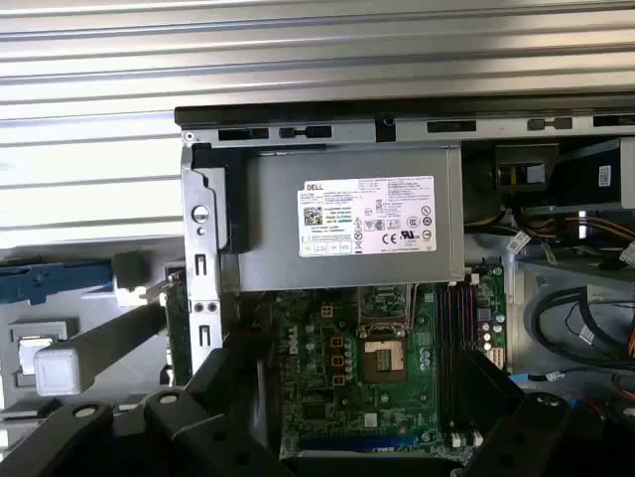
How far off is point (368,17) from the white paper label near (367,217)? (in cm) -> Approx. 24.7 centimeters.
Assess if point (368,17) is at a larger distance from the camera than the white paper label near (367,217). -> Yes.
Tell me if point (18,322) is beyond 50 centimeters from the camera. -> No.
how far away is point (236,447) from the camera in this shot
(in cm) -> Approx. 8.5 centimeters.
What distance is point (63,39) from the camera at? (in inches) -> Approx. 14.5 inches.
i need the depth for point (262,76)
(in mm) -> Approx. 371 millimeters.
